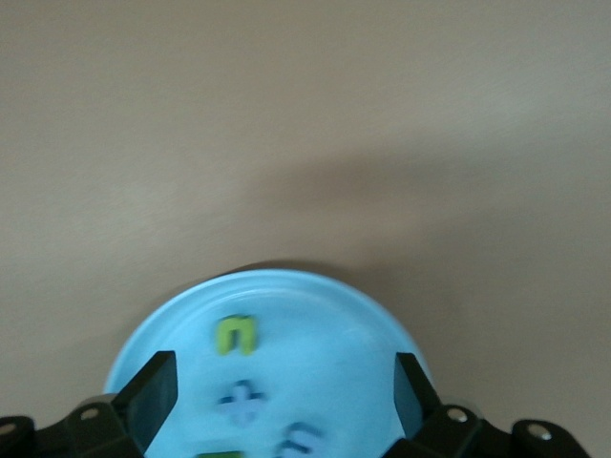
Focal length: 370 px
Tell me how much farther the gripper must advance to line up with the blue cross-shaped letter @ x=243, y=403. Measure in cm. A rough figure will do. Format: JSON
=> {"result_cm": 7}
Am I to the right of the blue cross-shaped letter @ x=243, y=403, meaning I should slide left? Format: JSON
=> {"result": true}
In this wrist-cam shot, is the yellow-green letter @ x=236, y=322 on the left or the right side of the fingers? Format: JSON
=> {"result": "left"}
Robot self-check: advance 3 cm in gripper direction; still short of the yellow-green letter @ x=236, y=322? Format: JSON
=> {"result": true}
